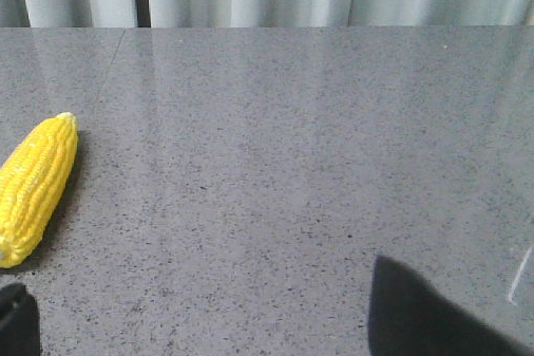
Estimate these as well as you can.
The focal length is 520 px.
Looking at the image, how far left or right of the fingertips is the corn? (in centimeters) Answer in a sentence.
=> The lateral shift required before the jaws line up with the corn is 13.2 centimetres to the left.
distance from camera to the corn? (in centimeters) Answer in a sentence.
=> Along the camera's viewing axis, the corn is 34.9 centimetres out.
